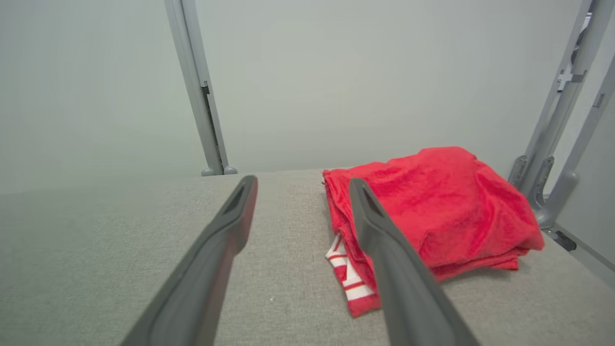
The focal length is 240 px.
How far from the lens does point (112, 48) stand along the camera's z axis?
565 millimetres

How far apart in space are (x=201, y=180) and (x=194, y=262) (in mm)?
403

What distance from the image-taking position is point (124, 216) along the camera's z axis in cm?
33.5

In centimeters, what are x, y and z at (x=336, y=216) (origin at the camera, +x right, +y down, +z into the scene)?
(3.3, 5.0, 25.2)

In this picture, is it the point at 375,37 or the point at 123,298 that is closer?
the point at 123,298

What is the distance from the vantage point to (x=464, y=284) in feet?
0.73

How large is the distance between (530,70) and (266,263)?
0.86m

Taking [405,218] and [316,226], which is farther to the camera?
[316,226]

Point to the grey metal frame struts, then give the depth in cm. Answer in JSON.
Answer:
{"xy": [552, 144], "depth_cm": 68.5}

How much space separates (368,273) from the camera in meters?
0.21

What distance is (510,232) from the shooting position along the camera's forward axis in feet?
0.73

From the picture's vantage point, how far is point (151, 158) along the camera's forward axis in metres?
0.71

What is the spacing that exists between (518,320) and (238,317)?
0.25 metres

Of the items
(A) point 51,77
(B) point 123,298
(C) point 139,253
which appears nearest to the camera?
(B) point 123,298

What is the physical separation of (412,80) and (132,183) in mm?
704

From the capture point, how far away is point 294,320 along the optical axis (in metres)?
0.20

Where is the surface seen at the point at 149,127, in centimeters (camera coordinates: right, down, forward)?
(-44.6, -11.9, 66.5)

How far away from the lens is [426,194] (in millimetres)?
242
